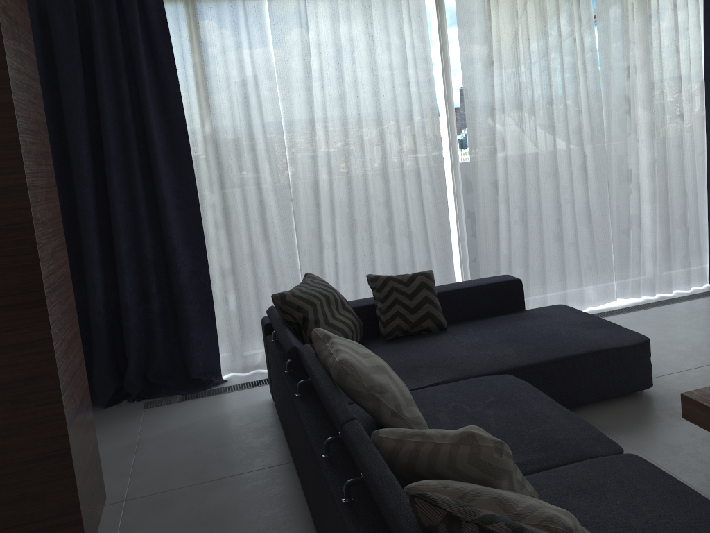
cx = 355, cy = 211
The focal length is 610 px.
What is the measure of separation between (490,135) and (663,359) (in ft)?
5.92

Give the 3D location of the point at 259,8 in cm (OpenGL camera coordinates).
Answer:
(-62, 131, -395)

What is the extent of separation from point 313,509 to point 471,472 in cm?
92

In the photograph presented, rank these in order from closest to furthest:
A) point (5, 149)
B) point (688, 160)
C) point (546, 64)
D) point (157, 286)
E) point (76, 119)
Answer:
point (5, 149)
point (76, 119)
point (157, 286)
point (546, 64)
point (688, 160)

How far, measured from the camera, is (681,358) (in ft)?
11.7

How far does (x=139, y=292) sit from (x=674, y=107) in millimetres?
4141

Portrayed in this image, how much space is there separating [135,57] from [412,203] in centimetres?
205

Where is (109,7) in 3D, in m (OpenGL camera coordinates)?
(-1.47, 1.22, -3.66)

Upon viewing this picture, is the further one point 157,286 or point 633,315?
point 633,315

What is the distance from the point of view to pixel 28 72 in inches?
93.3

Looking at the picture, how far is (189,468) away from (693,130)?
171 inches

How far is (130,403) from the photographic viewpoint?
12.5 ft

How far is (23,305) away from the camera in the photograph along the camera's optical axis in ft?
7.12

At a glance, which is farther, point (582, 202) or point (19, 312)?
point (582, 202)

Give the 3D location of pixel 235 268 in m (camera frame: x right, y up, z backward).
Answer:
(-0.78, -0.37, -4.01)

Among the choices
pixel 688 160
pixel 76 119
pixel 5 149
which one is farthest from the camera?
pixel 688 160

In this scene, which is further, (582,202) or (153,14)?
(582,202)

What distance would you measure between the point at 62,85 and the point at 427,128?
92.6 inches

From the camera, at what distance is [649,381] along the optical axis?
3136mm

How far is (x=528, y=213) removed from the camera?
4487 millimetres

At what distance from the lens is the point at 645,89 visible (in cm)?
467

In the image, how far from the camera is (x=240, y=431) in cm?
326

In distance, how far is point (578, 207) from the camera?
15.2ft
